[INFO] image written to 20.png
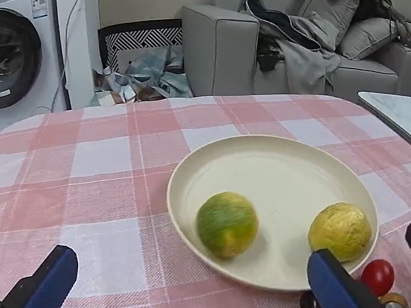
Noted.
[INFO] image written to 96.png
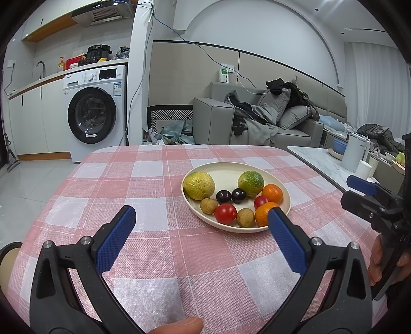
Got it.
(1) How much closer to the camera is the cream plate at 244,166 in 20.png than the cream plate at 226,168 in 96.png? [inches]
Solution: 2.1 inches.
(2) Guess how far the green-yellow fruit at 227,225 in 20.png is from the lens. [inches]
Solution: About 7.1 inches.
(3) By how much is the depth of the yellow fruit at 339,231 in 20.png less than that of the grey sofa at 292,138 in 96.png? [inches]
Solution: 44.2 inches.
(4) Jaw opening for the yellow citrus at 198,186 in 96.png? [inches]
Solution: About 2.0 inches.
